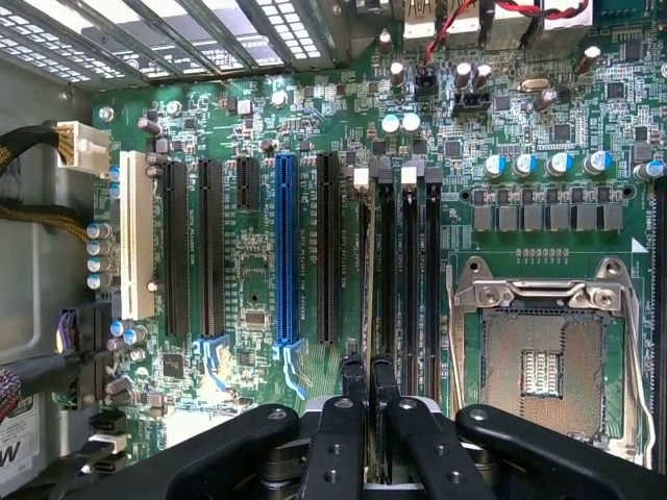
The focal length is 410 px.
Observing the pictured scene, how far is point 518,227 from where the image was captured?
179mm

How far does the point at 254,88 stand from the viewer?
0.677 ft

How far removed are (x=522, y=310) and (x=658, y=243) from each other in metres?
0.06

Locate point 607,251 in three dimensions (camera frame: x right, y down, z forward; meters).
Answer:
(0.117, -0.001, 0.174)

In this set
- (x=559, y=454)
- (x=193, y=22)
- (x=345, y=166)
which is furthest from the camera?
(x=345, y=166)

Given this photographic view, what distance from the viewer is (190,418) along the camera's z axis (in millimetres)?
212

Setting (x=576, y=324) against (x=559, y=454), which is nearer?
(x=559, y=454)

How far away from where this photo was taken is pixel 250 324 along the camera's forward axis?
21.0 cm

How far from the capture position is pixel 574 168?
17.6 centimetres

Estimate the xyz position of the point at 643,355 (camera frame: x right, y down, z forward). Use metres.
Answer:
(0.131, 0.043, 0.171)

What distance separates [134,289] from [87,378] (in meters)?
0.05

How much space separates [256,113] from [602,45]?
0.16m

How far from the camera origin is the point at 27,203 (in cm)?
19.6

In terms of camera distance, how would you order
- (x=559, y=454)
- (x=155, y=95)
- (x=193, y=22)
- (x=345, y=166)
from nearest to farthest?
(x=559, y=454) < (x=193, y=22) < (x=345, y=166) < (x=155, y=95)

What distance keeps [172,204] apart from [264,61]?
0.08 metres

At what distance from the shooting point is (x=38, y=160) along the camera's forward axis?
20.4 cm

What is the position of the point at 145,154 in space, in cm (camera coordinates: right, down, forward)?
(-9.7, -5.1, 21.0)

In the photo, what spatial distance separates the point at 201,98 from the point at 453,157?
0.431ft

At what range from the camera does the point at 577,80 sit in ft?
0.57

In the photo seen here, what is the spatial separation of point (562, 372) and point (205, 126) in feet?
0.68

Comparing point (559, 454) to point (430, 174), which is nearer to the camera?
point (559, 454)

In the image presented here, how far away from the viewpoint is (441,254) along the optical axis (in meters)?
0.19

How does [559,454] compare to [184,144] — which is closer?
[559,454]
